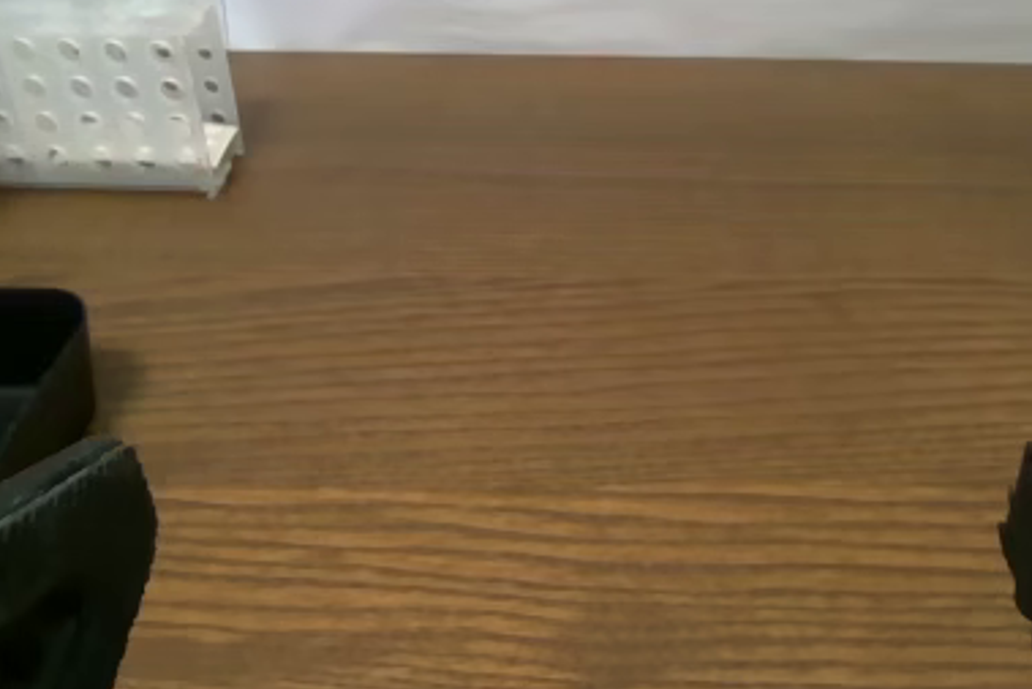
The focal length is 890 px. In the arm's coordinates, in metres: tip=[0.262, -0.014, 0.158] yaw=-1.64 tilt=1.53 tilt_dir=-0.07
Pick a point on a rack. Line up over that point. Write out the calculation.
Rack: pixel (39, 88)
Where the gripper would land: below the picture
Offset right in the picture ≈ -0.267 m
Offset up in the picture ≈ 0.330 m
Picture right, in the arm's axes = (cos(yaw), sin(yaw)) = (cos(-1.64), sin(-1.64)) = (-0.069, -0.998)
Picture up, in the arm's axes = (-sin(yaw), cos(yaw)) = (0.998, -0.069)
Move = offset right · picture right + offset up · picture up = -0.267 · (-0.069, -0.998) + 0.330 · (0.998, -0.069) = (0.348, 0.244) m
Goal = tip + move = (0.262, -0.014) + (0.348, 0.244) = (0.610, 0.230) m
Distance to move = √(0.348² + 0.244²) = 0.425 m
Lined up to begin with (within 0.02 m)? 0.425 ≥ 0.02, so no
